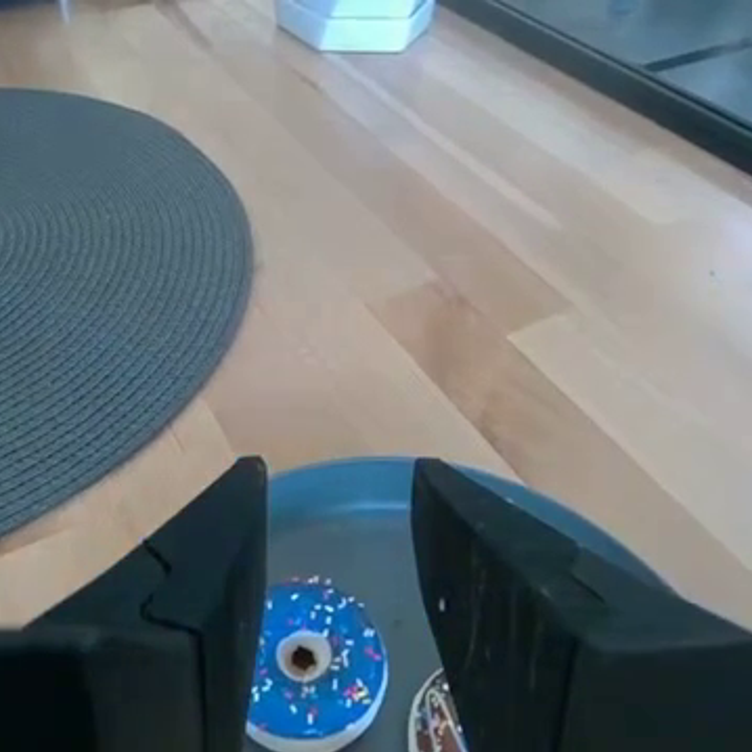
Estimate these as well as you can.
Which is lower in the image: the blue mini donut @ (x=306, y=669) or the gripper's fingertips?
the blue mini donut @ (x=306, y=669)
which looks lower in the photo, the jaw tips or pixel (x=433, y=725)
pixel (x=433, y=725)
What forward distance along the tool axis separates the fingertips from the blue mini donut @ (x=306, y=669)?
about 5.5 centimetres
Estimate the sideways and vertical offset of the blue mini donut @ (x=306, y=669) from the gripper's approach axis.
0.6 centimetres to the left, then 8.9 centimetres down
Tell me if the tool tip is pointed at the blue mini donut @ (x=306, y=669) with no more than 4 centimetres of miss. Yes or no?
no
